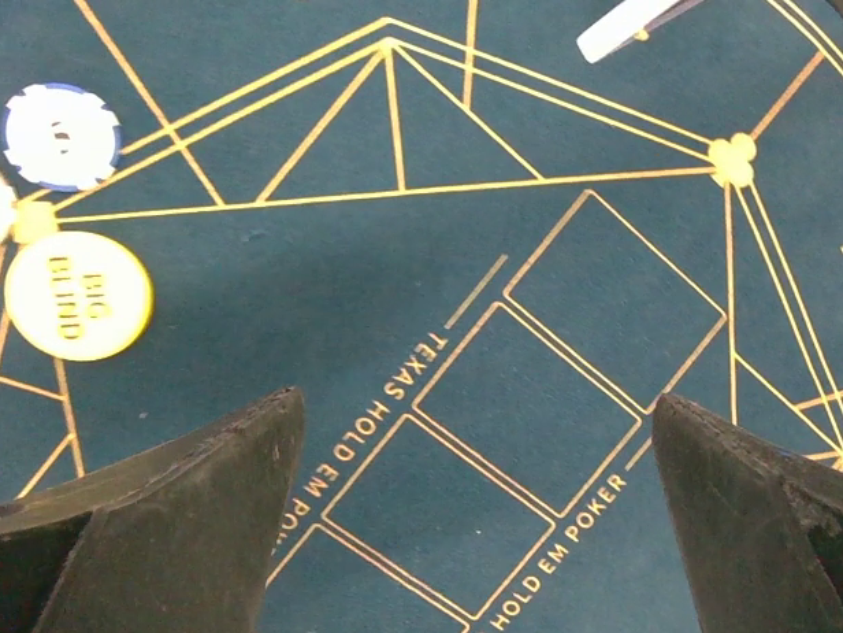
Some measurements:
Check the distance from my fingertips to the blue-and-white chip at column 62, row 126. Answer in a sentence. It's 19.9 cm.
